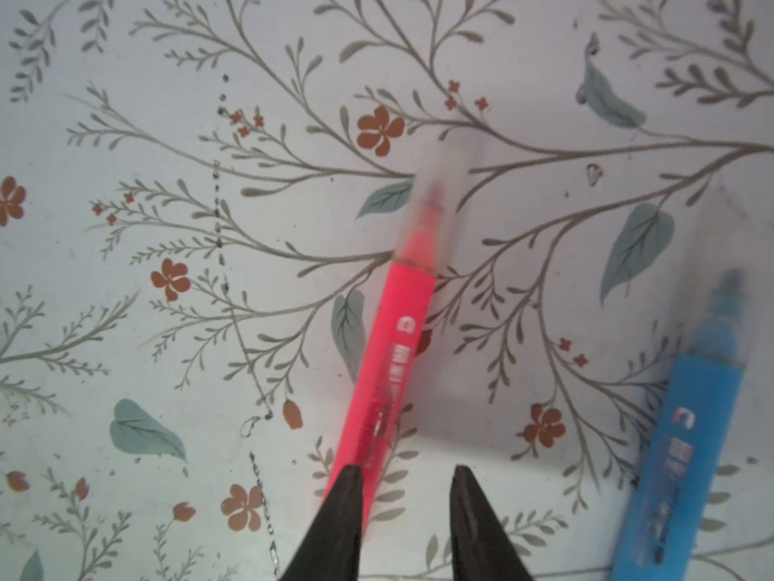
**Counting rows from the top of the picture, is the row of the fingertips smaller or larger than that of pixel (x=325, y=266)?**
larger

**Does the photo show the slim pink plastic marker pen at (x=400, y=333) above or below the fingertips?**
above

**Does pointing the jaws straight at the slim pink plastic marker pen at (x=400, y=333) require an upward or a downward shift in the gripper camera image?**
up

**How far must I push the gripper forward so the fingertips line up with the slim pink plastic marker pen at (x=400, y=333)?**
3.0cm

